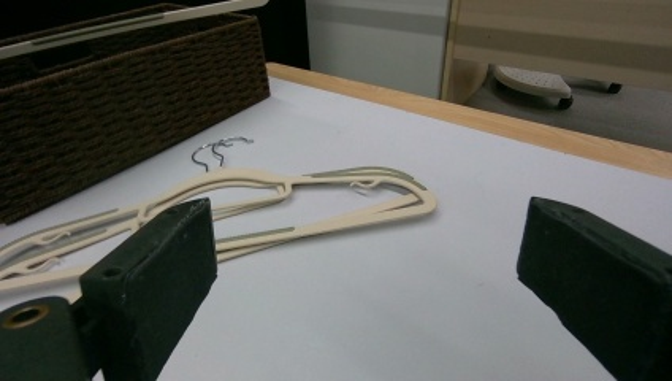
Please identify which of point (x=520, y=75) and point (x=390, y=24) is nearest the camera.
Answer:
Point (x=390, y=24).
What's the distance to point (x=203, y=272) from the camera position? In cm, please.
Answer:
Approximately 8.7cm.
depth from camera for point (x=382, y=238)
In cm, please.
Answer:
Approximately 30.4cm.
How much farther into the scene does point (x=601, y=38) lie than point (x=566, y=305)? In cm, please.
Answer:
Approximately 103.7cm.
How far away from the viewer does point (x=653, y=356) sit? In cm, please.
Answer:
Approximately 6.3cm.
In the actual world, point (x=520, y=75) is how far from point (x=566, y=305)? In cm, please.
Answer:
Approximately 195.2cm.
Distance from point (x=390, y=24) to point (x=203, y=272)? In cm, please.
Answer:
Approximately 156.5cm.
